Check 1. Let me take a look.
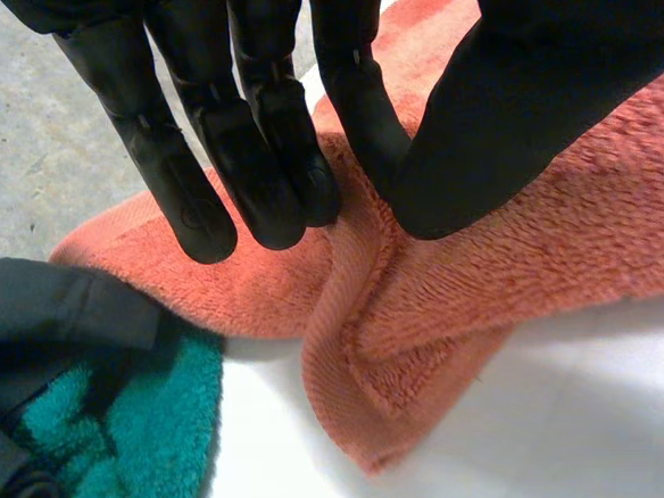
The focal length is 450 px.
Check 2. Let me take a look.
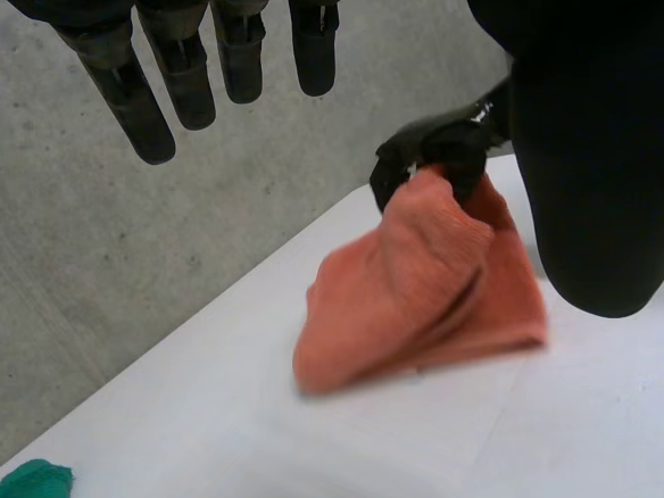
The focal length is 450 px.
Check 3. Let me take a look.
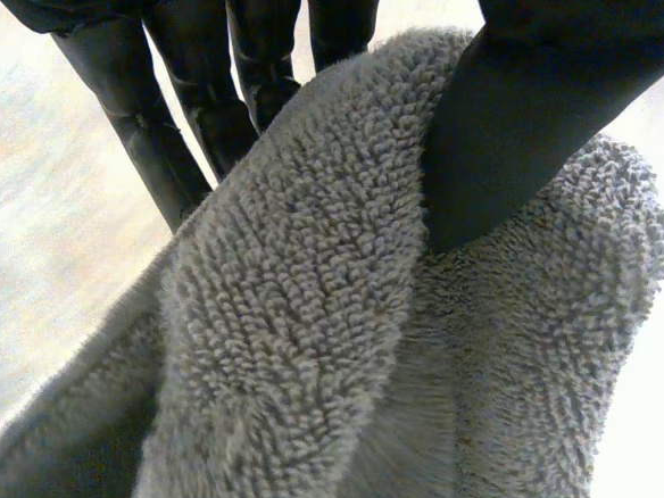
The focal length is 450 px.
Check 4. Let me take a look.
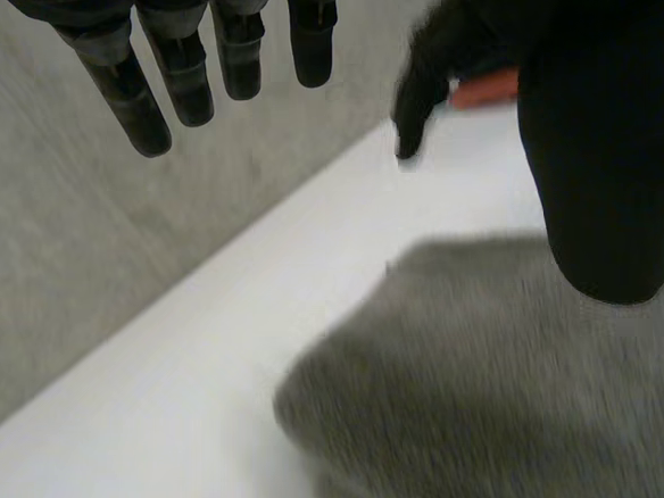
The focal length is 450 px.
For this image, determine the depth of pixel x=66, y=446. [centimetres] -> 42.0 cm or so.
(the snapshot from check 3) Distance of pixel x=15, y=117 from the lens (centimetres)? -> Maybe 48.2 cm.
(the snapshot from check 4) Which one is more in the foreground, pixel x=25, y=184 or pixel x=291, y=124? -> Going with pixel x=25, y=184.
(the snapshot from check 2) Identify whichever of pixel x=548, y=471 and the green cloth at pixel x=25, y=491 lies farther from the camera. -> Looks like the green cloth at pixel x=25, y=491.
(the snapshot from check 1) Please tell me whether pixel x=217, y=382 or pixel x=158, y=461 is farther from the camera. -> Pixel x=217, y=382, it's more distant.
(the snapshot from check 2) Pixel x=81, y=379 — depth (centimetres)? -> Pixel x=81, y=379 sits about 61.7 cm away.
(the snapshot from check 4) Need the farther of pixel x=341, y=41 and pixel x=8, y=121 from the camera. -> Farther: pixel x=341, y=41
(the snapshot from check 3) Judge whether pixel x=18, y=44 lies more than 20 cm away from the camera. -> Yes
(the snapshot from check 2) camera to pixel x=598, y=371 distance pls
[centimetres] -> Approximately 30.6 cm.
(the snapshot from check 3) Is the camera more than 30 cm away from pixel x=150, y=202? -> Yes
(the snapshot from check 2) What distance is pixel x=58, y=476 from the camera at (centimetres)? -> Approximately 42.2 cm.
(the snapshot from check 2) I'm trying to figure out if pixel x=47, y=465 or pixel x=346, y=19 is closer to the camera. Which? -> Pixel x=47, y=465 sits closer.
